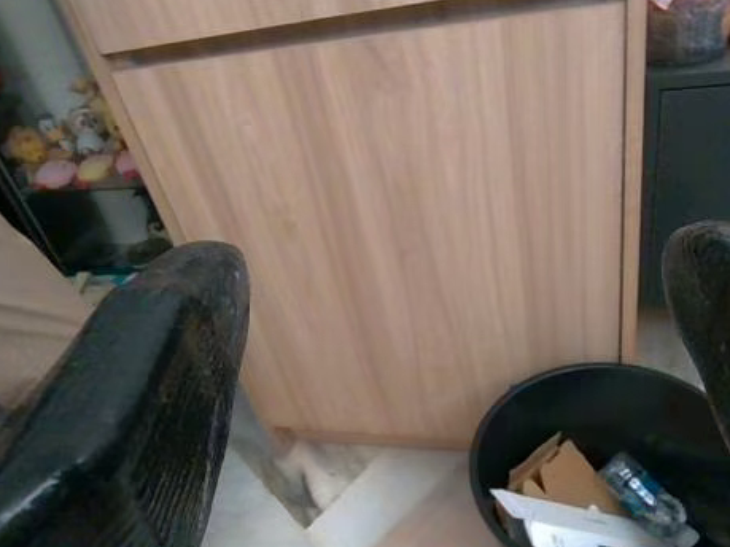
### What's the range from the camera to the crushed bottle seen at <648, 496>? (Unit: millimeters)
approximately 751 millimeters

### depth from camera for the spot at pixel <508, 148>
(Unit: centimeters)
approximately 62.4 centimeters

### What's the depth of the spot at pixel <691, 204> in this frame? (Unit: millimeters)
approximately 769 millimeters

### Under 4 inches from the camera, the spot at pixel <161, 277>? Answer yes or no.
yes

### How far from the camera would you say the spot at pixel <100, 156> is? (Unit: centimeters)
approximately 119.2 centimeters

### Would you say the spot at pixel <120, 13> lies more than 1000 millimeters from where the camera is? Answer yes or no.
no

